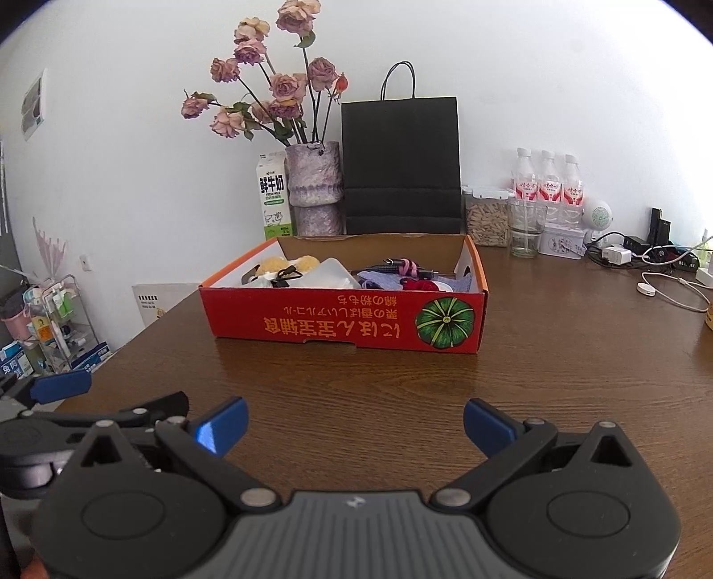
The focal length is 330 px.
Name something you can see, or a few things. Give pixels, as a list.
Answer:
- glass (527, 230)

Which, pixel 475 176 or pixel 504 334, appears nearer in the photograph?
pixel 504 334

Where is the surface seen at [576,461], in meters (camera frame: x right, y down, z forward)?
(0.052, 0.033, 0.061)

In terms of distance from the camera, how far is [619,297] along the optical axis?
1.412 feet

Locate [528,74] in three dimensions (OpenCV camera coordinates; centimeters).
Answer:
(40.5, -58.5, 54.0)

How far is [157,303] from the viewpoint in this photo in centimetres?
117.5

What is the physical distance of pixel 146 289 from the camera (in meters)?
1.16

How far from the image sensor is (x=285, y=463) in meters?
0.23

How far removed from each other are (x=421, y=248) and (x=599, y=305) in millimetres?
305

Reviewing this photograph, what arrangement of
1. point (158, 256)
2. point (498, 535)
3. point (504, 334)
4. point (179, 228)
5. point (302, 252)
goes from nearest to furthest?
1. point (498, 535)
2. point (504, 334)
3. point (302, 252)
4. point (179, 228)
5. point (158, 256)

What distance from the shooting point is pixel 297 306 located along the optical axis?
0.35 meters

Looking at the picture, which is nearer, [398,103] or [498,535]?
[498,535]

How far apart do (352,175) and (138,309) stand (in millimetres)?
1129

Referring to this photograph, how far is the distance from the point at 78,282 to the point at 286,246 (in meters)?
1.53

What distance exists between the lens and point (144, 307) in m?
1.21

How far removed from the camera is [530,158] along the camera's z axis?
62.4 centimetres

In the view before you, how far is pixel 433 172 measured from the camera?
62.8 centimetres

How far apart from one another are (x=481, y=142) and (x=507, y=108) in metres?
0.12
